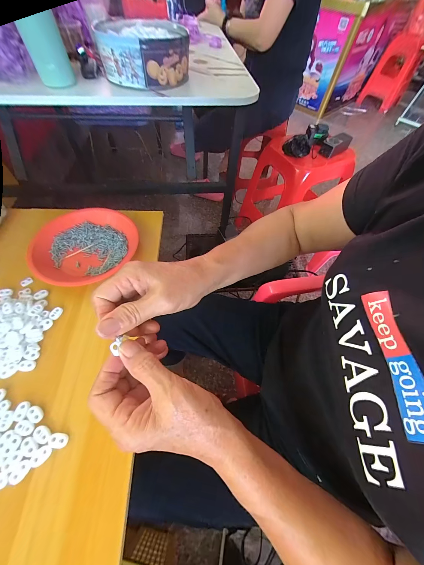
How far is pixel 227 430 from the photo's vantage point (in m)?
0.180

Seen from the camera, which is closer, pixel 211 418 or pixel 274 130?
pixel 211 418

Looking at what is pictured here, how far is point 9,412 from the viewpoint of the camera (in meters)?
0.282

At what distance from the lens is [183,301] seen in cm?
21.2

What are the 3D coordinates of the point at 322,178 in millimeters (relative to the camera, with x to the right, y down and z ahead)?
(421, -397, 814)

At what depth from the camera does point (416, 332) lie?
0.509 feet

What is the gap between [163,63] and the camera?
44.1 centimetres

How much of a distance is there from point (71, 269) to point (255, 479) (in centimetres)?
42.6

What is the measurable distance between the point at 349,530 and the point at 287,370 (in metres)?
0.208

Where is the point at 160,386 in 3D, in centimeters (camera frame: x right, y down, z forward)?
(-4.2, 8.3, 17.2)

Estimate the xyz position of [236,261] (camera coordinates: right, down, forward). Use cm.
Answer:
(3.2, -2.8, 27.8)

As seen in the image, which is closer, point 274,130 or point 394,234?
point 394,234

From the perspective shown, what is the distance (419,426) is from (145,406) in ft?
0.641

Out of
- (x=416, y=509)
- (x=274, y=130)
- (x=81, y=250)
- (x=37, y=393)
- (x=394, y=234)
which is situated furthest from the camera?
(x=274, y=130)

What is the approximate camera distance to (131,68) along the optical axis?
1.445 ft

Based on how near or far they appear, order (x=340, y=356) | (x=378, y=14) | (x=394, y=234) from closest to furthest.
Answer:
(x=394, y=234) < (x=340, y=356) < (x=378, y=14)

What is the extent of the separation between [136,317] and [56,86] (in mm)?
583

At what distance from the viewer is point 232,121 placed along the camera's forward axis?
38.40 inches

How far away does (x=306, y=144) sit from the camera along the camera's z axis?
0.778 m

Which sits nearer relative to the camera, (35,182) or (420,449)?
(420,449)

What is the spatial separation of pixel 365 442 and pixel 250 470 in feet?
0.307

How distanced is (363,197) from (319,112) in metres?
2.434

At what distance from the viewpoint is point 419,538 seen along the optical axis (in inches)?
4.95
